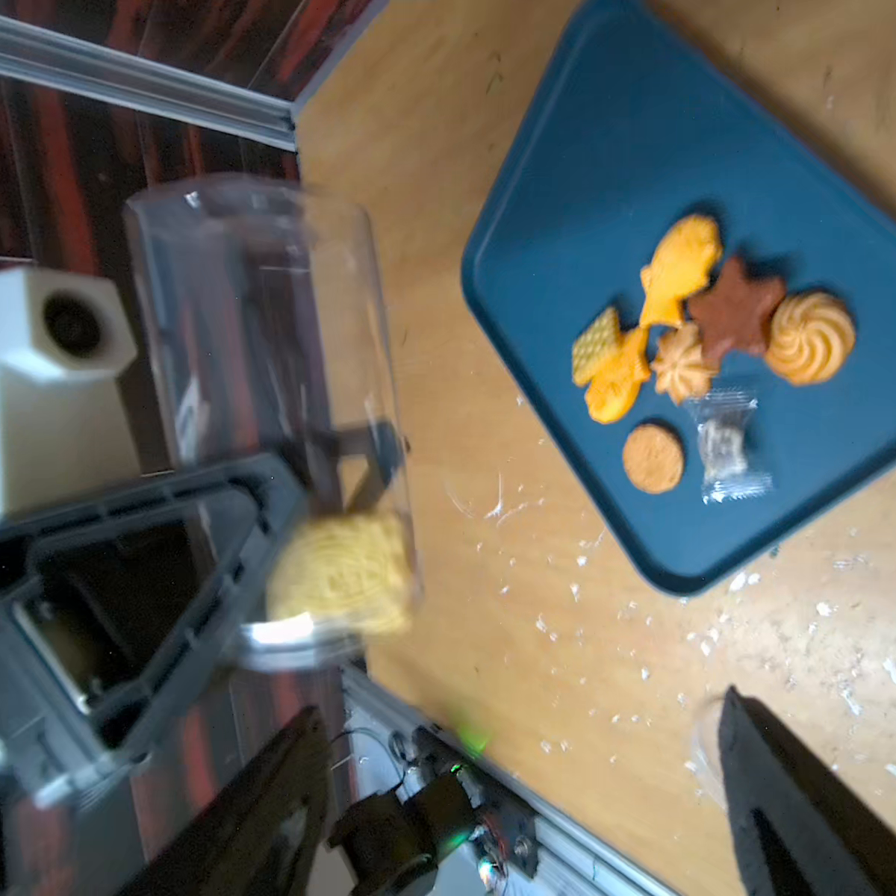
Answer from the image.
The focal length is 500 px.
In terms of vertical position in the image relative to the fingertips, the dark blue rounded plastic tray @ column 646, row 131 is further up.
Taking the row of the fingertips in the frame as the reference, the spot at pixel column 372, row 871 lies below it.
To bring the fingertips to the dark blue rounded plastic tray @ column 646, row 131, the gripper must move 7 cm right, 11 cm up and 28 cm forward.
